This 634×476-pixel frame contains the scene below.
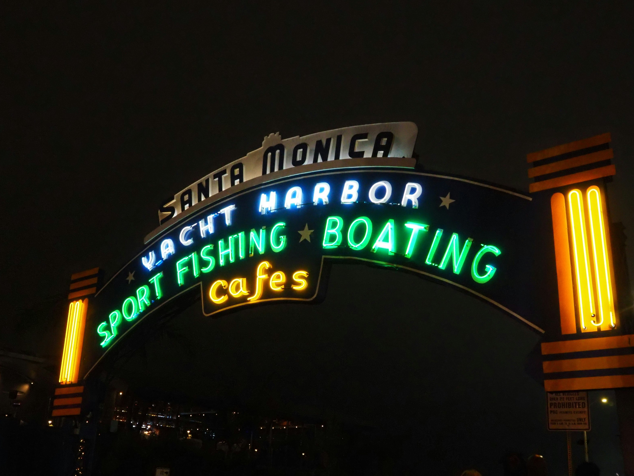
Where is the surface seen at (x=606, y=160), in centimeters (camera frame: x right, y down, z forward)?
(414, -110, 895)

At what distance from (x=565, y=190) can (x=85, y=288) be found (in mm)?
12339

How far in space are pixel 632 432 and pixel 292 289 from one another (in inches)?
245

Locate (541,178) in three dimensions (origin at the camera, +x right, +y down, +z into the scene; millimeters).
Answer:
(3462, -922, 9611)

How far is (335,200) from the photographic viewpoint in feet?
39.8

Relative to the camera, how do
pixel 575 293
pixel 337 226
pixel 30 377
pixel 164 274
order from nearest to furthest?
pixel 575 293, pixel 337 226, pixel 164 274, pixel 30 377

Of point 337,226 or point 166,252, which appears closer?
point 337,226

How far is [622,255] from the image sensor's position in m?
8.91

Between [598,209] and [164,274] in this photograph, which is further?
[164,274]

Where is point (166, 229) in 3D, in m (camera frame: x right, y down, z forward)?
(-3.58, -0.20, 14.89)

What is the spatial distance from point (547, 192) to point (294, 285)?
16.0 feet

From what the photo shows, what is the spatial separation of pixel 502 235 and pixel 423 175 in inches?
79.0

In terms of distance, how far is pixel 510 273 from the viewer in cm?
959

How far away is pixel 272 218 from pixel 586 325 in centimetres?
658

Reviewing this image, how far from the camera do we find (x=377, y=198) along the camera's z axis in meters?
11.6

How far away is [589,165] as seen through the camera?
908cm

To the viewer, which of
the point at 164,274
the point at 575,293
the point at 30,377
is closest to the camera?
the point at 575,293

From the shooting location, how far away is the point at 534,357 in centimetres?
920

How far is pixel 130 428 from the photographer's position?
32.3 metres

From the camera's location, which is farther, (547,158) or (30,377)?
(30,377)

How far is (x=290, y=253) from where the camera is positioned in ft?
40.2

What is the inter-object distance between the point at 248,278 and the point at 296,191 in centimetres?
201

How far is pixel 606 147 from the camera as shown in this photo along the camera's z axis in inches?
356
